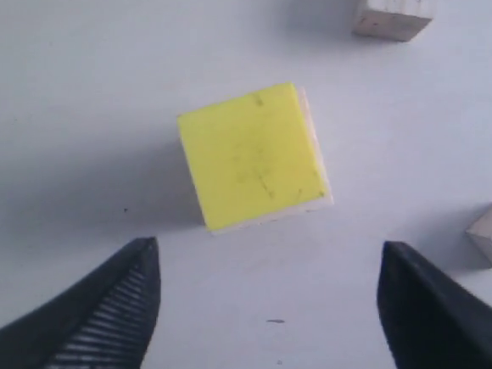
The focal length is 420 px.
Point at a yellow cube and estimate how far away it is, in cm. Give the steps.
Location: (251, 146)
Opposite edges: (192, 174), (316, 141)
Size in pixels = sqrt((316 - 192)**2 + (174 - 141)**2) = 128 px
True size ~ 6.2 cm
Depth = focal length * true size / size in pixels = 420 * 6.2 / 128 = 20.3 cm
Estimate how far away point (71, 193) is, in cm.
33.7
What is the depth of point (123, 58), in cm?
34.1
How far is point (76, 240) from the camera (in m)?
0.34
